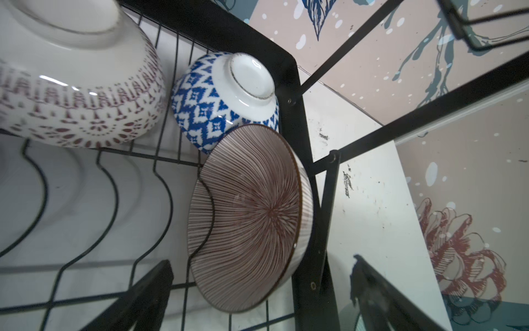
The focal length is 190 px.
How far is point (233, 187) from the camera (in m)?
0.173
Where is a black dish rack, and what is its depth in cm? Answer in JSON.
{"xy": [199, 22], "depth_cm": 21.2}
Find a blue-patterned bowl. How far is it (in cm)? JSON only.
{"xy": [223, 92], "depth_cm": 15.6}
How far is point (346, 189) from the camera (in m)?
0.340
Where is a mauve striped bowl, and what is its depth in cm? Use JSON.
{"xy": [254, 177], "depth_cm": 16.8}
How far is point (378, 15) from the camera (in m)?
0.154
